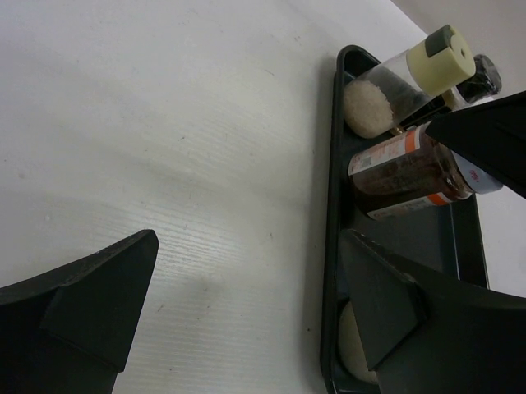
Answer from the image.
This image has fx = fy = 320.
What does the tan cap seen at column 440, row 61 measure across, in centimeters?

5.4

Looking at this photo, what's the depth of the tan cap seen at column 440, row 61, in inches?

9.9

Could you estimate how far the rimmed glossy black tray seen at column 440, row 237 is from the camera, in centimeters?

37.0

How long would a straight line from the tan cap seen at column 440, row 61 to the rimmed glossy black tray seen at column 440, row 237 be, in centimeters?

20.5

